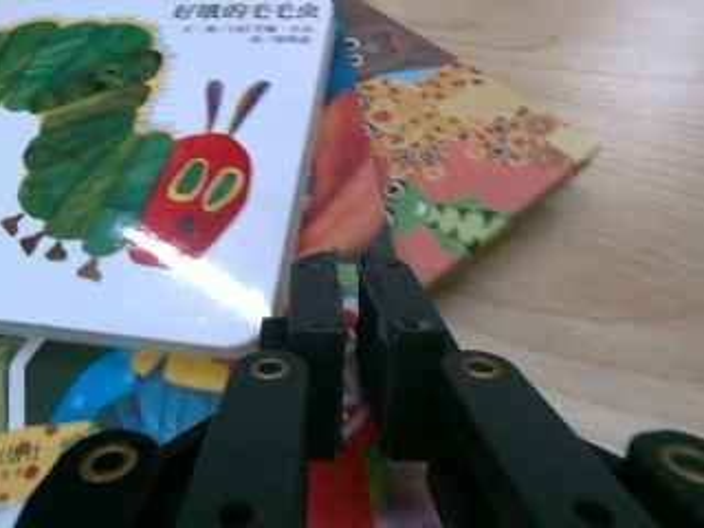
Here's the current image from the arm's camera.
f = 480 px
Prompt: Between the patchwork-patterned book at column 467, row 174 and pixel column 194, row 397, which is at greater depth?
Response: patchwork-patterned book at column 467, row 174

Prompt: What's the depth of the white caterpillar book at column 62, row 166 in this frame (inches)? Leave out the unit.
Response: 5.1

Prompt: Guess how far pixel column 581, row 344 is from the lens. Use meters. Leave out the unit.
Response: 0.138

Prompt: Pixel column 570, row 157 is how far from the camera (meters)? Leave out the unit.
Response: 0.146

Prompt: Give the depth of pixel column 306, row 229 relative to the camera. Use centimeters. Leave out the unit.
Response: 12.8

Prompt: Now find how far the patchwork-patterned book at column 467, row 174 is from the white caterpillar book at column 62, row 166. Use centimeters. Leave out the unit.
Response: 11.7

